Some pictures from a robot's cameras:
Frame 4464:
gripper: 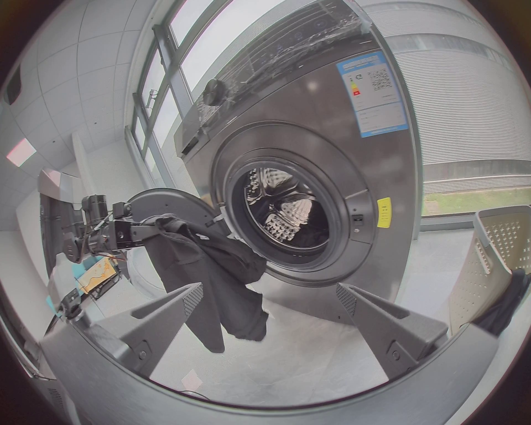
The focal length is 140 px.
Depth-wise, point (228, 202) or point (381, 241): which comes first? Point (381, 241)
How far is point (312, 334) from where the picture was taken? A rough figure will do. Roughly 43 cm
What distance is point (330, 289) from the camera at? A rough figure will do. Roughly 35 cm
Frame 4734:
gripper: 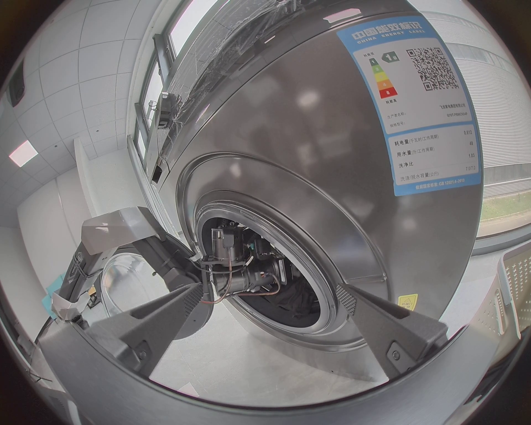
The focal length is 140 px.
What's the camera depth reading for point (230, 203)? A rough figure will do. Roughly 19 cm
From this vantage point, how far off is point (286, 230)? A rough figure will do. Roughly 15 cm
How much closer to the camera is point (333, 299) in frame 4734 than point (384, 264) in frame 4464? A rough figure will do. 8 cm
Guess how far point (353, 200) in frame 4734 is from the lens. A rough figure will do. Roughly 9 cm
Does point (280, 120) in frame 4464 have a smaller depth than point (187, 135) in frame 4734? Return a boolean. False
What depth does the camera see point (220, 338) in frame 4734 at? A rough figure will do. Roughly 57 cm
